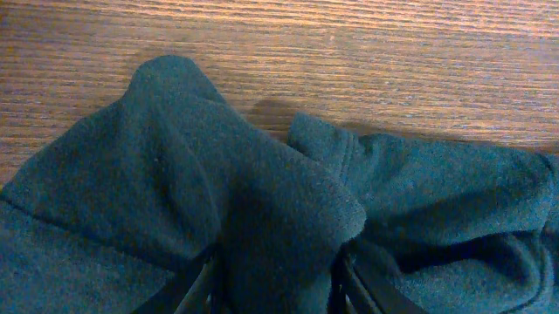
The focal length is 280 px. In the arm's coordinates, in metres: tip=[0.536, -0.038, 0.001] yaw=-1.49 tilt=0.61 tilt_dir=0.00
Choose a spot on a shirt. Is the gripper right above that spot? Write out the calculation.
Shirt: pixel (261, 201)
Spot straight below the gripper: (278, 258)
Gap right in the picture ≈ -0.006 m
Gap up in the picture ≈ 0.020 m
Picture right, in the arm's axes = (cos(yaw), sin(yaw)) = (cos(-1.49), sin(-1.49)) = (0.081, -0.997)
Picture up, in the arm's axes = (-sin(yaw), cos(yaw)) = (0.997, 0.081)
Move = gap right × picture right + gap up × picture up = -0.006 × (0.081, -0.997) + 0.020 × (0.997, 0.081) = (0.019, 0.008) m
Target = tip + move = (0.536, -0.038) + (0.019, 0.008) = (0.555, -0.030) m
Length of the move = √(0.019² + 0.008²) = 0.021 m
Lined up (within 0.02 m)? 0.021 ≥ 0.02, so no
